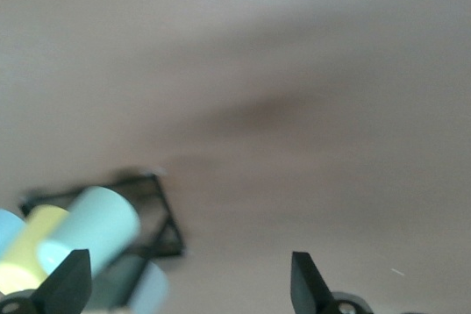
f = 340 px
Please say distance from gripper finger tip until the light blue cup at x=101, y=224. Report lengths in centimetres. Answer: 21.6
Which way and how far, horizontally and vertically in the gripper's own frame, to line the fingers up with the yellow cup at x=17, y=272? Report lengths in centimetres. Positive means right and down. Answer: (-18.9, 9.8)
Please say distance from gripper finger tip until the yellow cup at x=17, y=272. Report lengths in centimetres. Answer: 27.0
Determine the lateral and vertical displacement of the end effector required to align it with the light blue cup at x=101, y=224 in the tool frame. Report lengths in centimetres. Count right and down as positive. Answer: (-10.7, 5.2)
